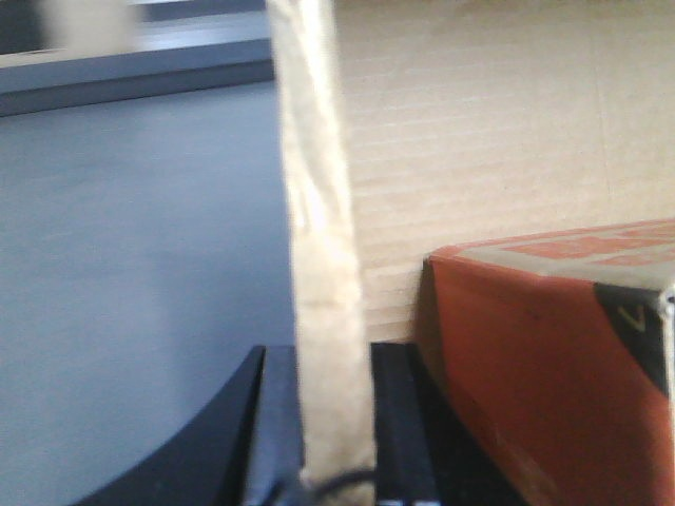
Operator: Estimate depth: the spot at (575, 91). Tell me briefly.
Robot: 25cm or so.
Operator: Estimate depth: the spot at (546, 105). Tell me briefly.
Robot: 25cm or so.
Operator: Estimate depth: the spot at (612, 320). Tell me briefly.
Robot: 10cm or so.
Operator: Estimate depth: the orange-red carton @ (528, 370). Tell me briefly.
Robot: 14cm or so.
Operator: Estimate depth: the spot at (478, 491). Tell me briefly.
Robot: 7cm or so.
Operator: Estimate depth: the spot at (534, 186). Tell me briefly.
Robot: 25cm or so.
